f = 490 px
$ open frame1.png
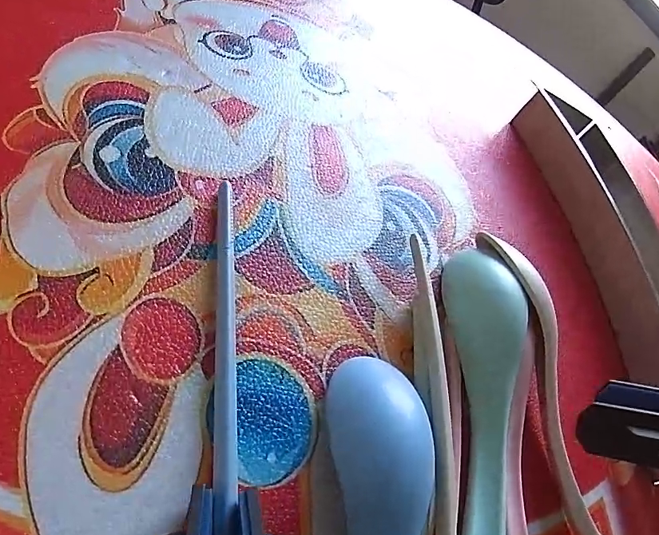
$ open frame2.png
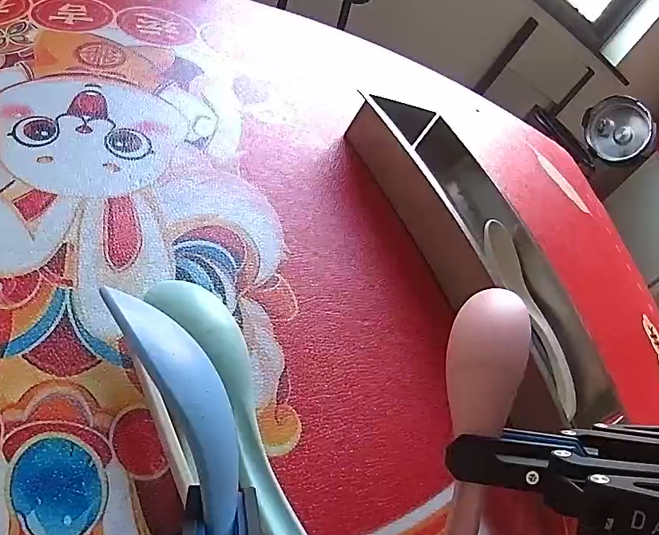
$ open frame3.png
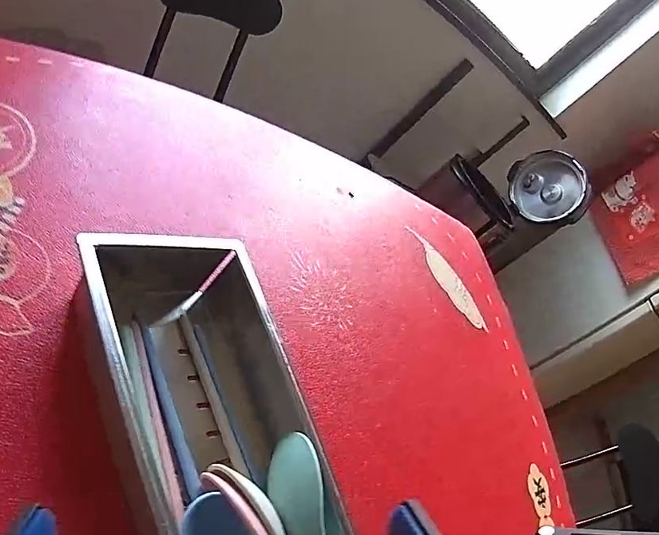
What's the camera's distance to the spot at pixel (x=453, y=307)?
51.5 cm.
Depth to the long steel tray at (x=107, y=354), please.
18.1 cm.
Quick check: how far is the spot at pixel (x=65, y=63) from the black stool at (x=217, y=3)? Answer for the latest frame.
52.1 cm.
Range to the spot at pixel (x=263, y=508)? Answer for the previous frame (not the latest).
16.4 cm.
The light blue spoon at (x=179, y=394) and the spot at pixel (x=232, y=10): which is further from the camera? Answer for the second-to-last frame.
The spot at pixel (x=232, y=10).
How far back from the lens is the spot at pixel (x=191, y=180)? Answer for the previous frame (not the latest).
26.3 cm.
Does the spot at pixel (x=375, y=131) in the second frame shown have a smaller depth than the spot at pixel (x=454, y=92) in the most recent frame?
Yep.
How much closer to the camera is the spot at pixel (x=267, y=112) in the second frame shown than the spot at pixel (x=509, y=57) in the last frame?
114.6 cm.
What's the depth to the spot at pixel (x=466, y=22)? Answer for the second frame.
132.7 cm.
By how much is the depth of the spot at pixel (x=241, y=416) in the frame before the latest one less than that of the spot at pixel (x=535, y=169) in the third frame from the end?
15.5 cm.
